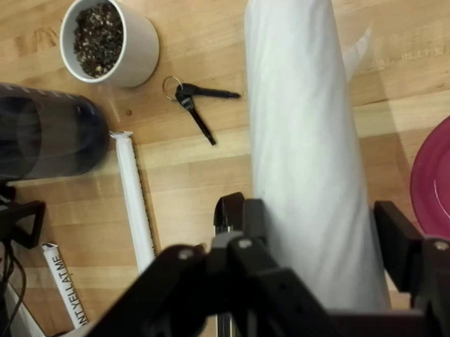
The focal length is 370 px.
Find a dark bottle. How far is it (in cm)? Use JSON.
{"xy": [10, 133], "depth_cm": 31.2}
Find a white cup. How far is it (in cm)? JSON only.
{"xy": [133, 68], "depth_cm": 35.6}
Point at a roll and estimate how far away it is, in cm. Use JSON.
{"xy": [307, 169], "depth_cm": 15.0}
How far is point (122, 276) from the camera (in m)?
0.43
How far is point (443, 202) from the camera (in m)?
0.29
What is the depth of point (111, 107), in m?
0.41
